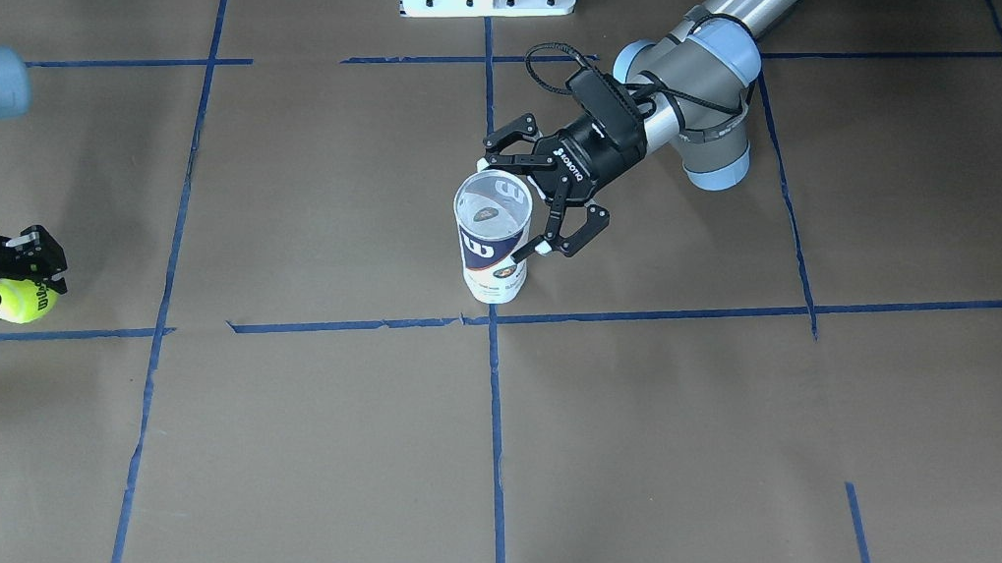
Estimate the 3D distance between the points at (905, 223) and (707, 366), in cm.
35.3
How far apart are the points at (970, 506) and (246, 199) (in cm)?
94.8
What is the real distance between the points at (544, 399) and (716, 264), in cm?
28.5
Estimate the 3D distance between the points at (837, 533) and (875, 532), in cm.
4.6
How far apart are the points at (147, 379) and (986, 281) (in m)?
1.05
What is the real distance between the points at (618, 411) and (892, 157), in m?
0.54
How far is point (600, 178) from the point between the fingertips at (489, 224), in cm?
12.1
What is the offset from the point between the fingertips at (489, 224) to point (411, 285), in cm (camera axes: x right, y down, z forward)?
-10.9, 7.3, 16.0
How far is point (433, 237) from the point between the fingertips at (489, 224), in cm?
20.8
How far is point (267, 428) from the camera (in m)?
0.77
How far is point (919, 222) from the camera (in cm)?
91.9
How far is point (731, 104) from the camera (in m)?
0.70
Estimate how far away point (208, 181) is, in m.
0.89
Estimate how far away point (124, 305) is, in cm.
82.3
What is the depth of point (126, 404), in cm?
77.9
